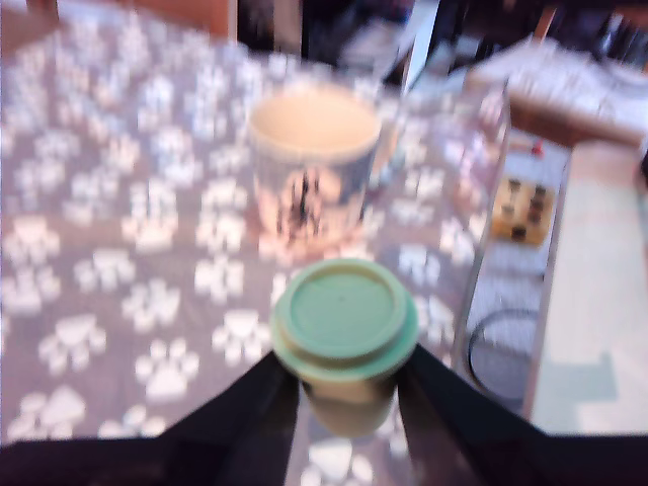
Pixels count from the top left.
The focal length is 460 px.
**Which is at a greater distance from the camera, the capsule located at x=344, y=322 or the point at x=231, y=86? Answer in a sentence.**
Of the capsule located at x=344, y=322 and the point at x=231, y=86, the one with the larger depth is the point at x=231, y=86.

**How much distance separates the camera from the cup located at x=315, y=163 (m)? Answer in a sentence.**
The cup located at x=315, y=163 is at a depth of 0.257 m.

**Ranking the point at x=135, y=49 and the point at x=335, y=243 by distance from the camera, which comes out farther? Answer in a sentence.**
Looking at the point at x=135, y=49 and the point at x=335, y=243, the one further back is the point at x=135, y=49.

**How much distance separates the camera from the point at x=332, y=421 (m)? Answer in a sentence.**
The distance between the lens and the point at x=332, y=421 is 0.115 m.

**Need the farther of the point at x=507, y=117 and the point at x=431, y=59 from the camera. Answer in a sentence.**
Between the point at x=507, y=117 and the point at x=431, y=59, the more distant from the lens is the point at x=431, y=59.

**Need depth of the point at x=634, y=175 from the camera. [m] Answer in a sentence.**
The camera sees the point at x=634, y=175 at a depth of 0.396 m.

